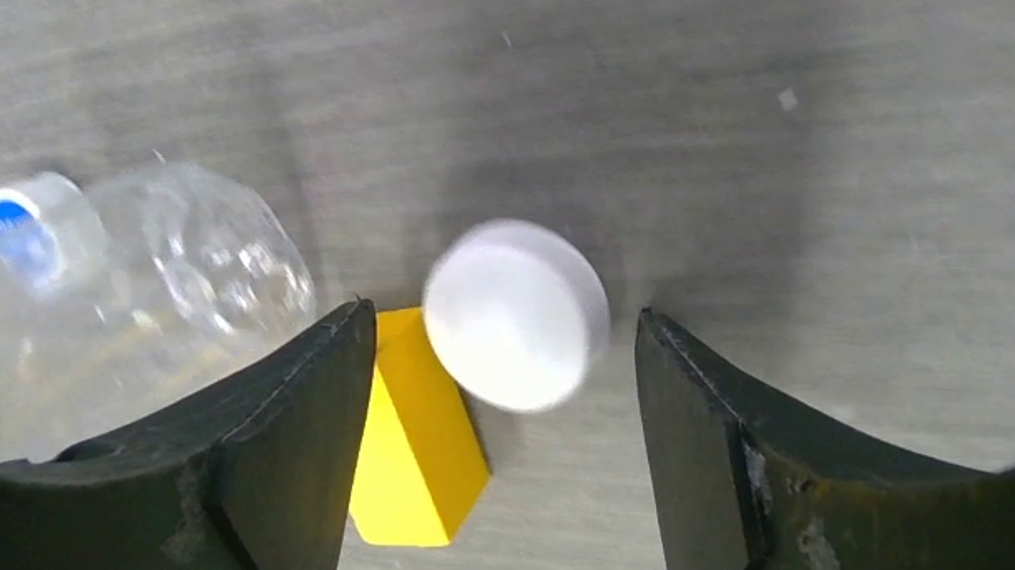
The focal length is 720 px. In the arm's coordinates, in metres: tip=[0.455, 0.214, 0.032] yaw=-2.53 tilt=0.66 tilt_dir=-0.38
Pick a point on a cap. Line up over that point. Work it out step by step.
Cap: at (514, 291)
Going straight down, the gripper lands at: (501, 325)
Gap right in the image ≈ 0.002 m
Gap up in the image ≈ 0.008 m
Image right, in the arm's axes = (cos(yaw), sin(yaw)) = (cos(-2.53), sin(-2.53)) = (-0.819, -0.574)
Image up, in the arm's axes = (-sin(yaw), cos(yaw)) = (0.574, -0.819)
Move = gap right × image right + gap up × image up = 0.002 × (-0.819, -0.574) + 0.008 × (0.574, -0.819) = (0.003, -0.008) m
Goal = tip + move = (0.455, 0.214) + (0.003, -0.008) = (0.458, 0.206) m
Distance to move = √(0.003² + (-0.008)²) = 0.009 m
Already lined up (within 0.02 m)? 0.009 < 0.02, so yes
